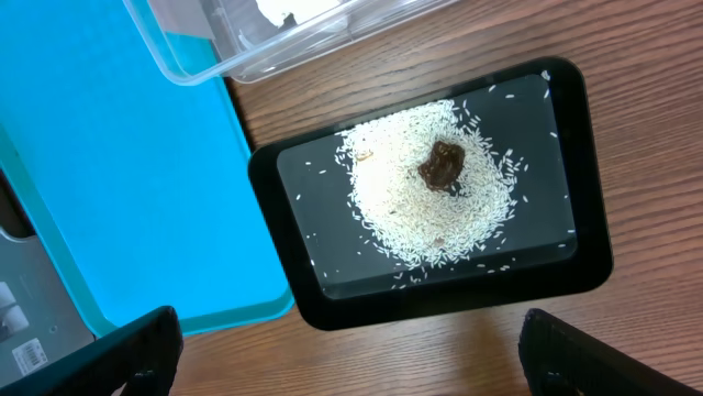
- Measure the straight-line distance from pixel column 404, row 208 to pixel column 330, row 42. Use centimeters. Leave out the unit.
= 15.9
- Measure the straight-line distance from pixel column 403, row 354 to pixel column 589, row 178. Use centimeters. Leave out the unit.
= 24.6
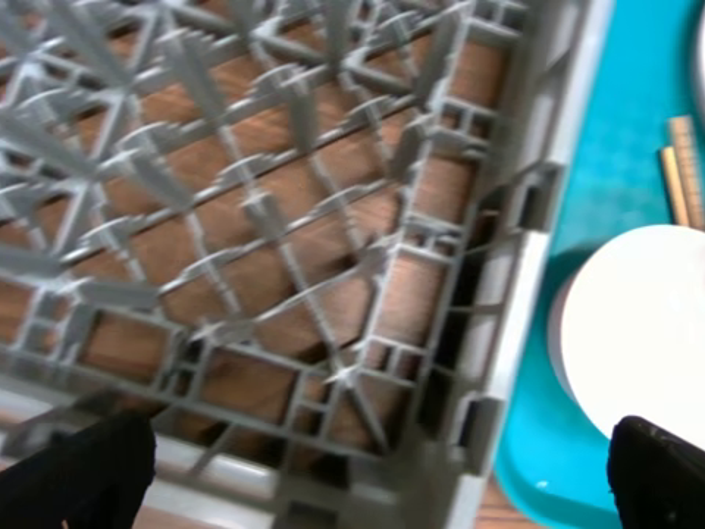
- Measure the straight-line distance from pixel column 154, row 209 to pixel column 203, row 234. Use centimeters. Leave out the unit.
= 3.1
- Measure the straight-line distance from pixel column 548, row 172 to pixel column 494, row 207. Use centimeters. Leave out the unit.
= 5.7
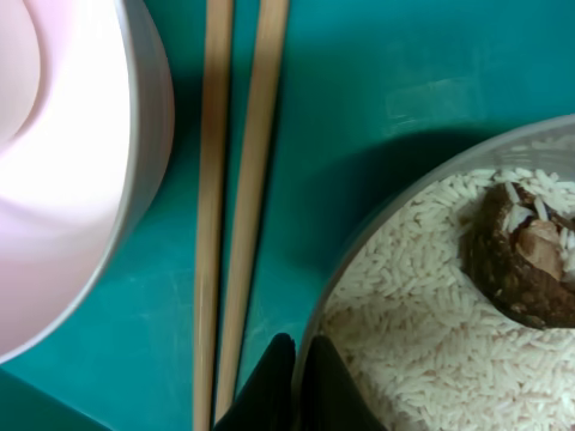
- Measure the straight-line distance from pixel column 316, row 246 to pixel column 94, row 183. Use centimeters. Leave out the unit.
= 6.9
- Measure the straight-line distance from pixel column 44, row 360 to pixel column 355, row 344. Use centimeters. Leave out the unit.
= 10.7
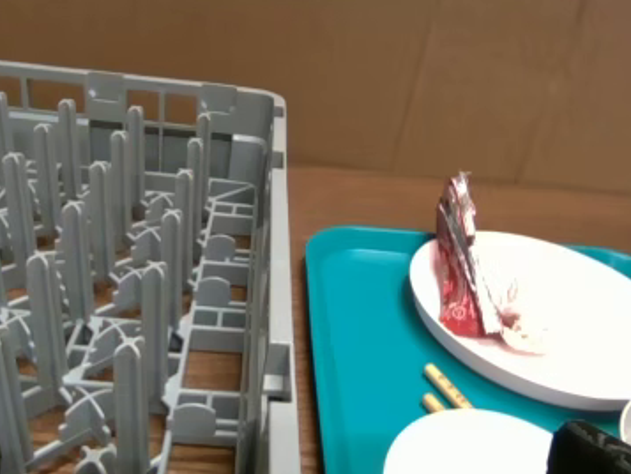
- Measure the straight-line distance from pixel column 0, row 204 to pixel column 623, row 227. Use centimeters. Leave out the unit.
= 57.6
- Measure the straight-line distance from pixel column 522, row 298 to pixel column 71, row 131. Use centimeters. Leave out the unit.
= 36.7
